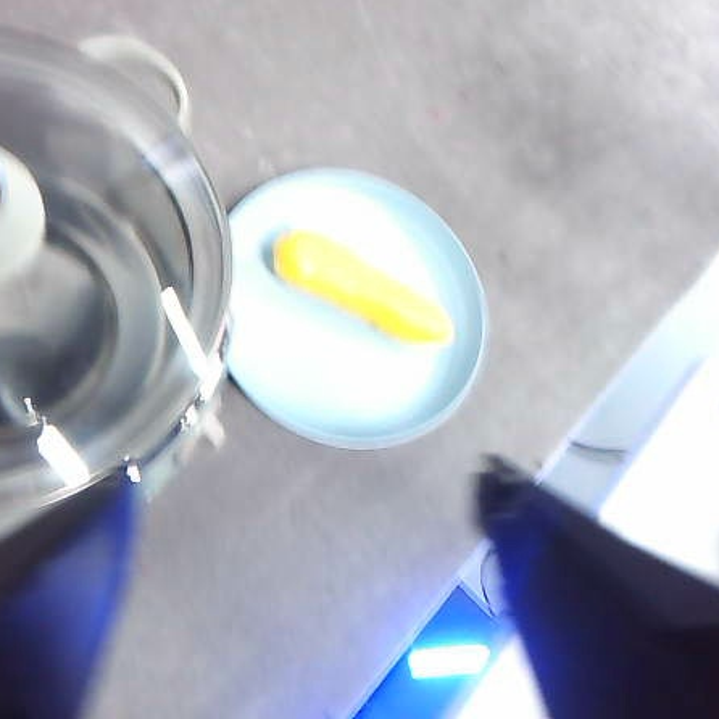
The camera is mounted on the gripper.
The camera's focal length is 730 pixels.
- Which direction and how far sideways to align the fingertips with the yellow corn?
[A] 3.5 centimetres to the left
[B] 3.5 centimetres to the right
- [B] 3.5 centimetres to the right
- Fingertips to the light-blue plate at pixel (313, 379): how far?
[A] 8.8 centimetres
[B] 17.7 centimetres
[C] 71.3 centimetres
[D] 35.5 centimetres
- [D] 35.5 centimetres
- gripper pushed 80 centimetres where it points... still short of the yellow corn?
[A] No
[B] Yes
- [A] No
